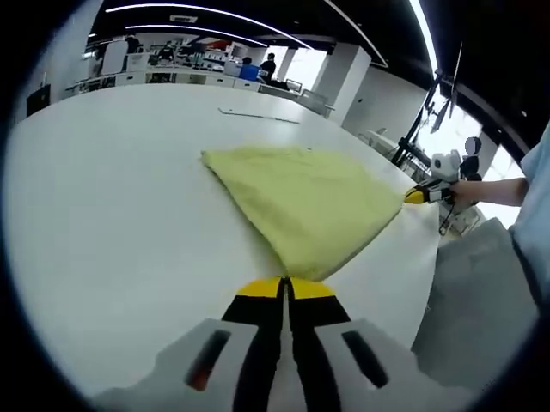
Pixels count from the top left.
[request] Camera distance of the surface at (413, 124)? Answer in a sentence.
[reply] The surface at (413, 124) is at a depth of 821 mm.
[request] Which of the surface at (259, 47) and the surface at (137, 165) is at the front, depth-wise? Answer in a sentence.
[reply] Of the surface at (259, 47) and the surface at (137, 165), the camera is closer to the surface at (137, 165).
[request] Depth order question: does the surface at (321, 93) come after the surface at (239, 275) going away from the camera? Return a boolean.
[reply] True
